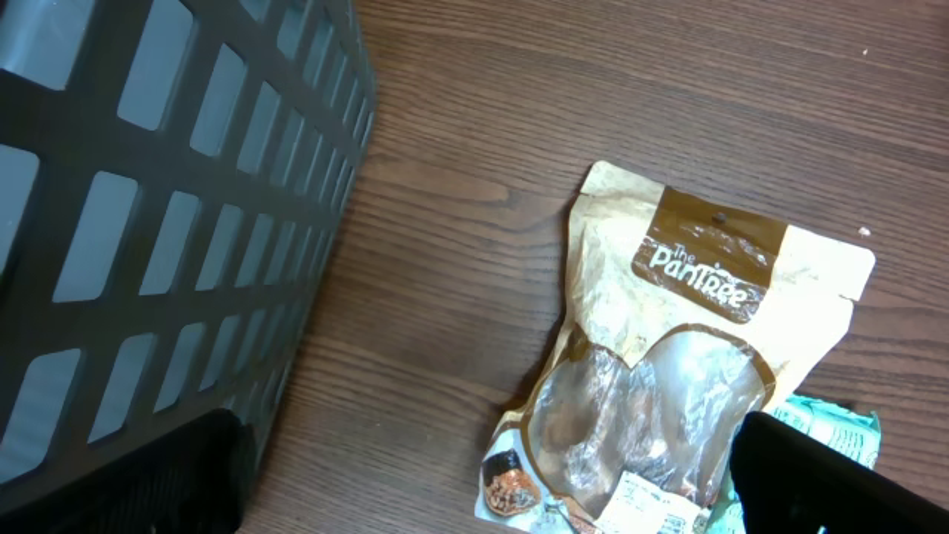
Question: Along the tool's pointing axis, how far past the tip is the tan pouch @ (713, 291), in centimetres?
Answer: 17.1cm.

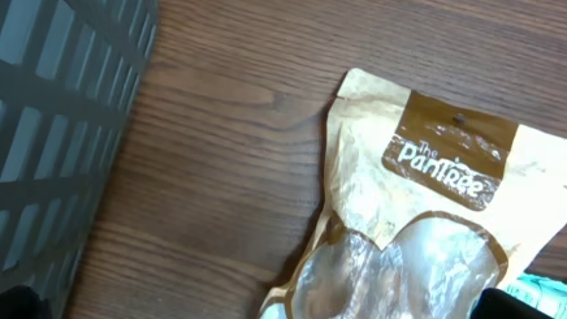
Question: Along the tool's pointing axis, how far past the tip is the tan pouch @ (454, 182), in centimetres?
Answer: 17.1cm.

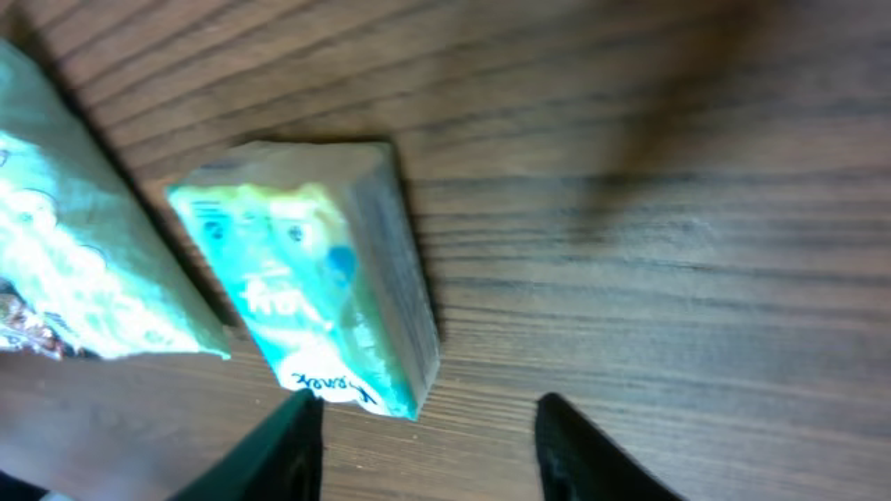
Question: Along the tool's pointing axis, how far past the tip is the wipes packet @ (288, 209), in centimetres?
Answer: 1.4cm.

